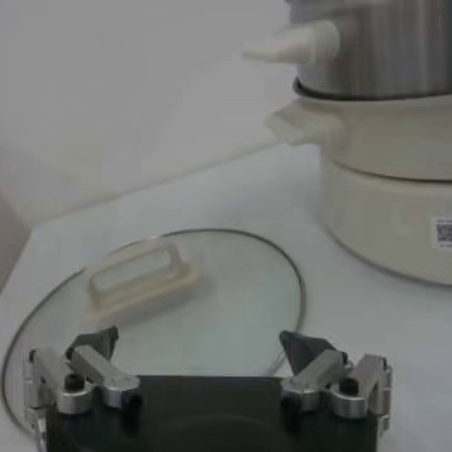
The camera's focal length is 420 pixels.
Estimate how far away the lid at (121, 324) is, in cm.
39.2
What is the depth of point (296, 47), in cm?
26.9
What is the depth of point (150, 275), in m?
0.370
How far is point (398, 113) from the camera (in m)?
0.252
